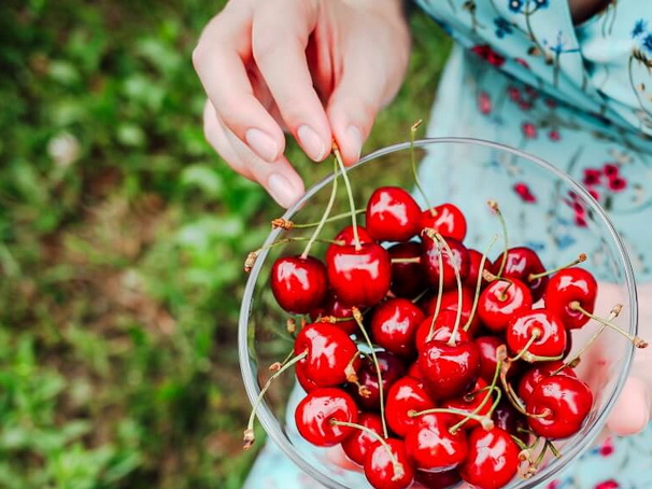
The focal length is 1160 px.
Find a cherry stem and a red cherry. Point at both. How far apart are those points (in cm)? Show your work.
Cherry stem: pixel (377, 366), depth ~ 41.4 cm
Red cherry: pixel (558, 406), depth ~ 40.4 cm
Difference in the image plane ~ 6.4 cm
Depth difference = 41.4 - 40.4 = 1.0 cm
Straight-line distance = sqrt(difference in the image plane**2 + depth difference**2) = sqrt(6.4**2 + 1.0**2) = 6.5 cm
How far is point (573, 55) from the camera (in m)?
0.47
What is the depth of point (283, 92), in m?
0.42
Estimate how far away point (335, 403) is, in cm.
41.6
